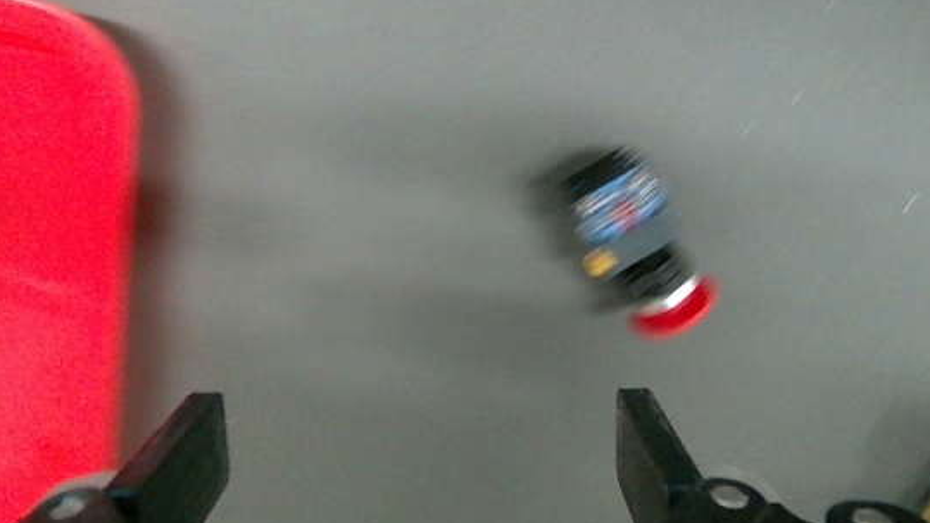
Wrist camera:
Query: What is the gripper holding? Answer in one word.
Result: Nothing
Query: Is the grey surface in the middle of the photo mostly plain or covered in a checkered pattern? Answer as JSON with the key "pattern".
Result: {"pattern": "plain"}
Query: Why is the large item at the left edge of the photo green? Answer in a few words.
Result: It's red, not green.
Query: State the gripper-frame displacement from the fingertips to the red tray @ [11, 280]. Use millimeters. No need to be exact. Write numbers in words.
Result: One hundred eighty-six millimetres to the left, nine millimetres up, one hundred twenty-two millimetres forward
